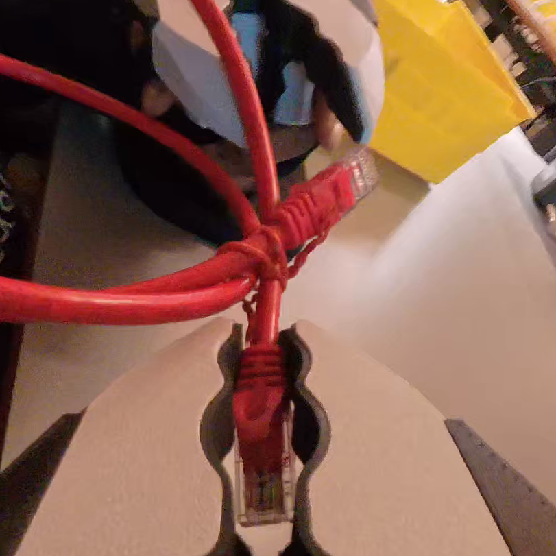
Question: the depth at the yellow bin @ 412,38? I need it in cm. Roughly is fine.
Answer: Around 44cm

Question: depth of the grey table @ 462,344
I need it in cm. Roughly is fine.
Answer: Around 42cm

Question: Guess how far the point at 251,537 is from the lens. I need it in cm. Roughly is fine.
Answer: Around 21cm

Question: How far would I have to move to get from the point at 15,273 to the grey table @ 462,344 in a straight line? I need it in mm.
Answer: Around 310mm

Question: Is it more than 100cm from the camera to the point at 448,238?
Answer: No

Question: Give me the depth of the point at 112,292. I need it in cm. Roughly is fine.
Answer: Around 11cm

